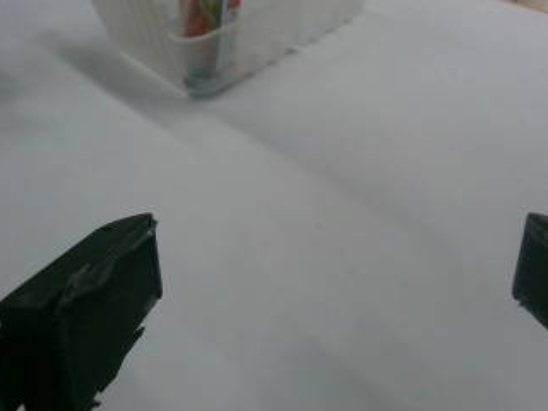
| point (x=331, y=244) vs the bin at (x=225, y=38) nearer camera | point (x=331, y=244) |
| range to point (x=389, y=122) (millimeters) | 258 |
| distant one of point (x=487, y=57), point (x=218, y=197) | point (x=487, y=57) |
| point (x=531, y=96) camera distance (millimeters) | 267 |
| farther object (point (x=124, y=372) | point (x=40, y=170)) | point (x=40, y=170) |
